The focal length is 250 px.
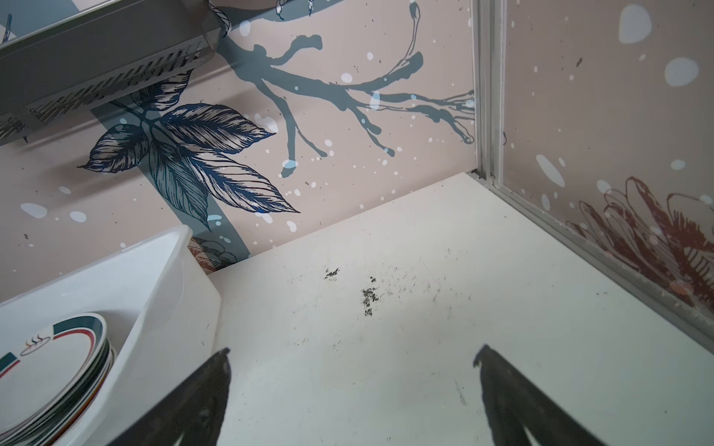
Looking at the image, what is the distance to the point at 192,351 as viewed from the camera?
0.33 meters

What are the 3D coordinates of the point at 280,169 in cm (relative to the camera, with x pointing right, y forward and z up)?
(-15.3, 50.7, 9.5)

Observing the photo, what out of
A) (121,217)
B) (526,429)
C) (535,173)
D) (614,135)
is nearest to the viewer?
(526,429)

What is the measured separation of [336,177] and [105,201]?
1.444 ft

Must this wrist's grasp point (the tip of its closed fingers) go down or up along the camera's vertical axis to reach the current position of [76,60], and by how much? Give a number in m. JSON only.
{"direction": "up", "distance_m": 0.196}

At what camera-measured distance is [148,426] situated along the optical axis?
6.1 cm

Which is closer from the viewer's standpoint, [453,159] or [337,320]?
[337,320]

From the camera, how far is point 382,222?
511 millimetres

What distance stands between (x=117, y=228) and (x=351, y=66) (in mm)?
544

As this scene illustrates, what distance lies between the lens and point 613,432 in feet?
0.68

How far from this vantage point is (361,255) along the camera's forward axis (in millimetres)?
455

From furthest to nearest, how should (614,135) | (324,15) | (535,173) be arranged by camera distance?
(535,173)
(324,15)
(614,135)

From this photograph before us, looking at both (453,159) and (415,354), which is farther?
(453,159)

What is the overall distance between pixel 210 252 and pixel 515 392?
24.05 inches

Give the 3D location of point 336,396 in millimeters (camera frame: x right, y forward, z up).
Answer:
(-22, 291, -193)

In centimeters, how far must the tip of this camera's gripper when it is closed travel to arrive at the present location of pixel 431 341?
24.8

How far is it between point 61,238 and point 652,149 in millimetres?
921

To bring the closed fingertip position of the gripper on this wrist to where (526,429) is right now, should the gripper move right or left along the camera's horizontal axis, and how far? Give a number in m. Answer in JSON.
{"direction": "right", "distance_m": 0.049}

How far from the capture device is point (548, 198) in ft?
1.44

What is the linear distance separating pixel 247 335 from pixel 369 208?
337 mm

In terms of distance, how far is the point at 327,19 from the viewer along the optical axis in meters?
0.40

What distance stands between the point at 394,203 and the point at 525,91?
0.29 m

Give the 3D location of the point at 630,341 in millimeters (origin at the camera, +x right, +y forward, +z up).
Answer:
(273, 248, -113)

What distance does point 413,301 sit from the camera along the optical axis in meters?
0.35

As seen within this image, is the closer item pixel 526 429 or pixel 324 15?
pixel 526 429

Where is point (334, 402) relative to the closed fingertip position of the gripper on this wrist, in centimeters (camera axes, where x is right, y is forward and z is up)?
(-2.4, 19.4, -14.7)

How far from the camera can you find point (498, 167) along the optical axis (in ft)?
1.78
